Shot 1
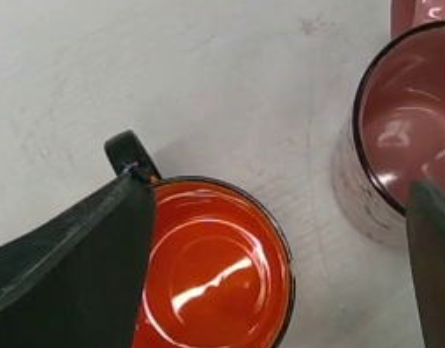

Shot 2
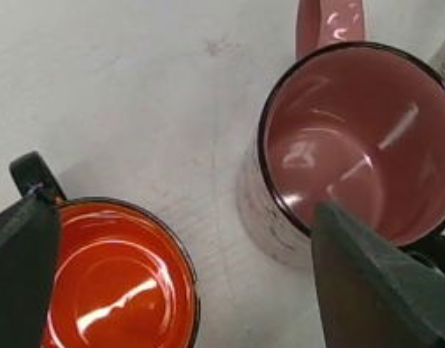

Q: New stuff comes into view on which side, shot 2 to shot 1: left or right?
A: left
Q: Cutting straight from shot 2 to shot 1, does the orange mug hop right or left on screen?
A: right
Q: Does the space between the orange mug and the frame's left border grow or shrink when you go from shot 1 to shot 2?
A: shrink
